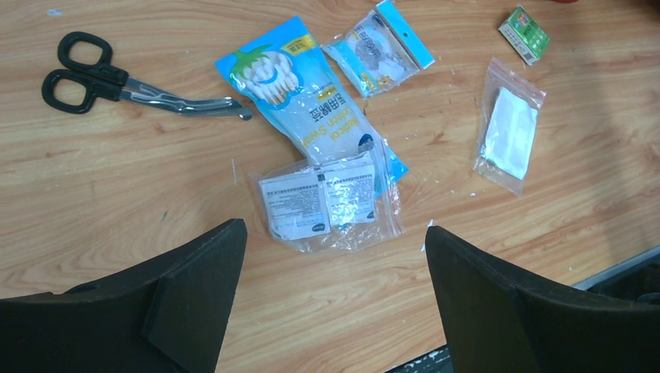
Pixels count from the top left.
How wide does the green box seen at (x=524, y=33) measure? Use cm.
It's about 3.5 centimeters across.
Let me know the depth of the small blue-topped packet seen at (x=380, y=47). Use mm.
It's 317 millimeters away.
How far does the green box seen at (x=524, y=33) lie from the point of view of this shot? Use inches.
The camera is 14.8 inches from the green box seen at (x=524, y=33).
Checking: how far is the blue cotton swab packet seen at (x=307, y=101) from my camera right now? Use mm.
Roughly 286 millimeters from the viewpoint.
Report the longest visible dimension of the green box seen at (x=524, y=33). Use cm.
Maybe 5.9 centimeters.
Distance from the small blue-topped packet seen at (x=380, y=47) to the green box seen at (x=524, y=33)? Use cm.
Estimated: 18.6 centimeters.
